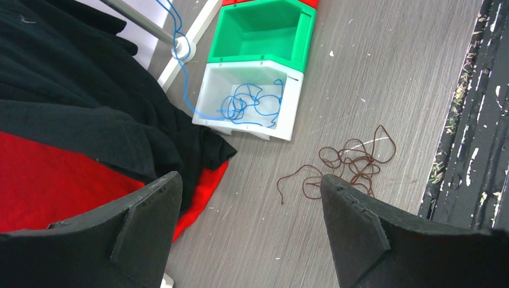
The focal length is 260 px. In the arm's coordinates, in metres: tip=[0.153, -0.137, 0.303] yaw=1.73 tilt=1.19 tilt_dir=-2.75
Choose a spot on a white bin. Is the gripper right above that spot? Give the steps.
White bin: pixel (227, 75)
Going straight down, the gripper lands at: (348, 199)
Error right in the image ≈ -0.192 m
Error up in the image ≈ 0.235 m
Image right, in the arm's axes = (cos(yaw), sin(yaw)) = (cos(1.73), sin(1.73)) = (-0.159, 0.987)
Image up, in the arm's axes = (-sin(yaw), cos(yaw)) = (-0.987, -0.159)
Move = error right × image right + error up × image up = -0.192 × (-0.159, 0.987) + 0.235 × (-0.987, -0.159) = (-0.201, -0.227) m
Target = tip + move = (0.153, -0.137) + (-0.201, -0.227) = (-0.048, -0.364) m
Length of the move = √((-0.201)² + (-0.227)²) = 0.303 m
Lined up (within 0.02 m)? 0.303 ≥ 0.02, so no
